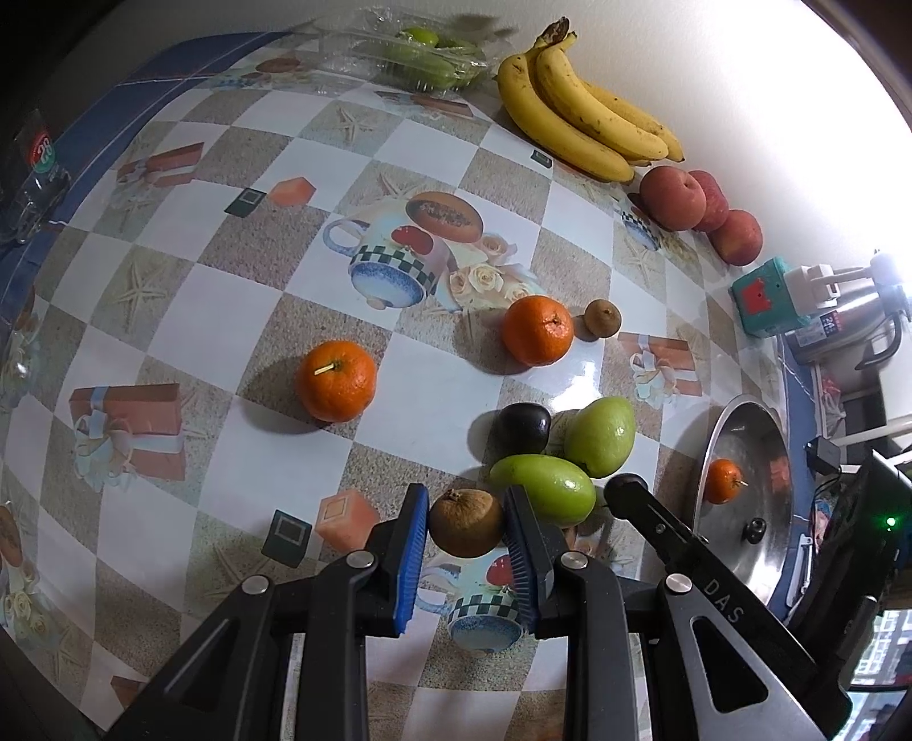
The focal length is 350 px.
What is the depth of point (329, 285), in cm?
17.6
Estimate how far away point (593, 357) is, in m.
0.22
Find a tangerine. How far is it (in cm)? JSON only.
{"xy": [337, 377], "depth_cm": 13.9}
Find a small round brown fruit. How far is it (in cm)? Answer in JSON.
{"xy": [467, 518], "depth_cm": 10.7}
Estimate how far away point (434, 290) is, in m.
0.19
